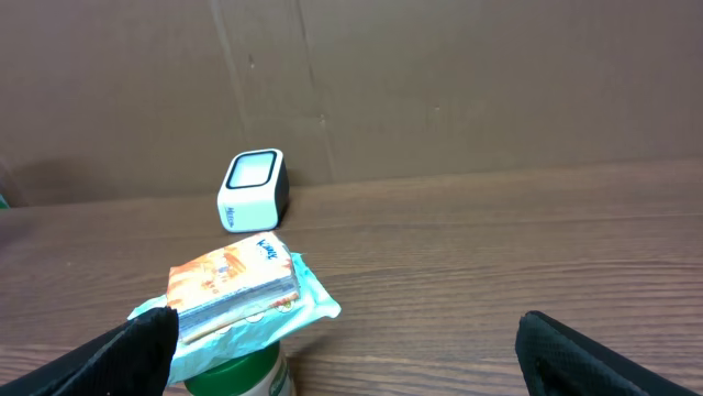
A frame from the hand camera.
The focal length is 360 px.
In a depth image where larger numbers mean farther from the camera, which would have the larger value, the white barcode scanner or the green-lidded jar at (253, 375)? the white barcode scanner
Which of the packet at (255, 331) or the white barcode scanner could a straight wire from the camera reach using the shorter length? the packet
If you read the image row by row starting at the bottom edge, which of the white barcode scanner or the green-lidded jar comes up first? the green-lidded jar
